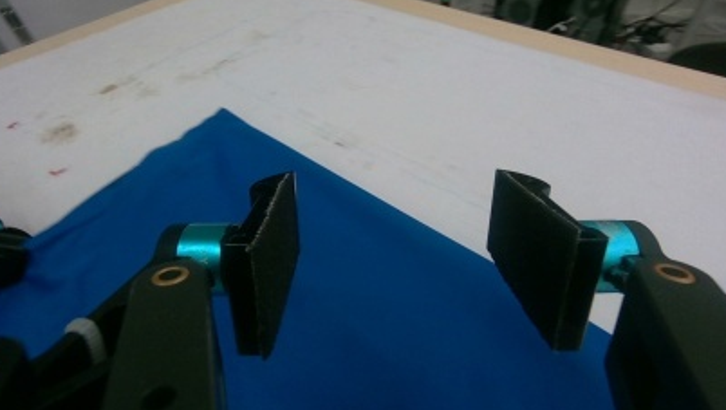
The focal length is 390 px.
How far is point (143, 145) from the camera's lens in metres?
0.30

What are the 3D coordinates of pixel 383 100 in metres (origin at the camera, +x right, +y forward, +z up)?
(0.017, 0.319, 0.085)

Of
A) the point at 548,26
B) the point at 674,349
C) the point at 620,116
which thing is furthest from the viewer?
the point at 548,26

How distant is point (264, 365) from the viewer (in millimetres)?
176

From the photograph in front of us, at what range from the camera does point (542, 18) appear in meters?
1.47

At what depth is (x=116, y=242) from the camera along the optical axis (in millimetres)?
218

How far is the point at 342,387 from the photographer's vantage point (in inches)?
6.59

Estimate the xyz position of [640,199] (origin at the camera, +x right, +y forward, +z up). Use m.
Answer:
(0.163, 0.233, 0.003)

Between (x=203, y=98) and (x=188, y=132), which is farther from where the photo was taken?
(x=203, y=98)

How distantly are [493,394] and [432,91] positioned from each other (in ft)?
0.78

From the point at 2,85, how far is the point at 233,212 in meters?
0.33

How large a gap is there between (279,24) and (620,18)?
5.064 ft

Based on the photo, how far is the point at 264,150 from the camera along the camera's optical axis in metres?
0.28

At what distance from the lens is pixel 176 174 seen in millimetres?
262

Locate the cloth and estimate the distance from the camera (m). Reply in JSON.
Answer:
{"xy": [380, 331], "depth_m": 0.182}

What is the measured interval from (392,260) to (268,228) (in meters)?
0.13

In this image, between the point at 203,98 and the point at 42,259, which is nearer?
the point at 42,259

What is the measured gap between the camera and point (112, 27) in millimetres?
456
